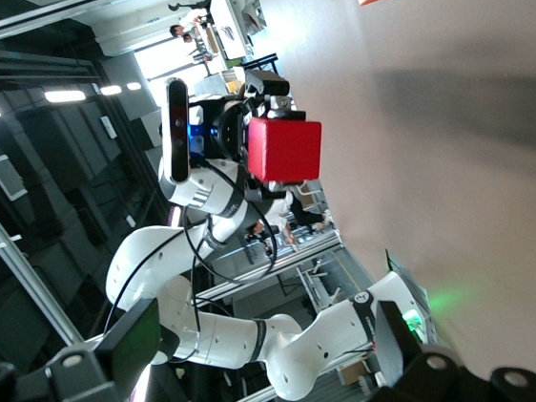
camera depth of the red block at pixel (284, 146) (cm): 33.3
the red block at pixel (284, 146) real width (cm): 7.1
